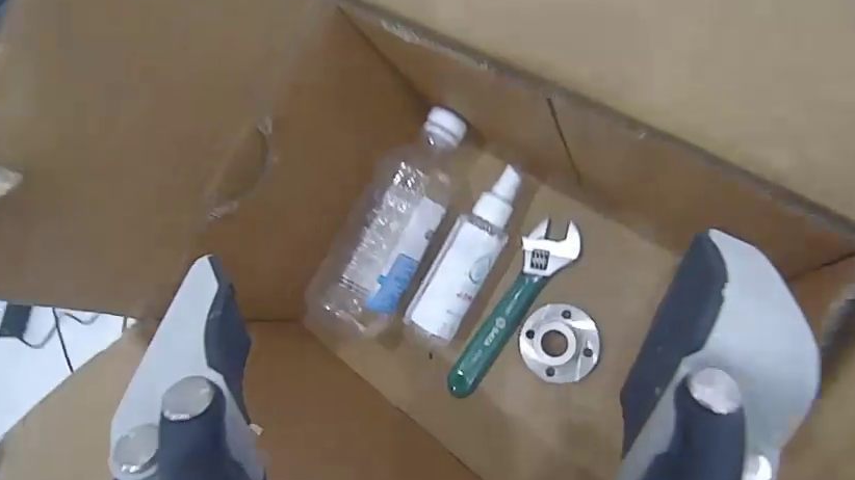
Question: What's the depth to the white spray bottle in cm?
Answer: 35.2

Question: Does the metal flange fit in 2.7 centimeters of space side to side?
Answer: no

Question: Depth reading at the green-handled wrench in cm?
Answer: 36.2

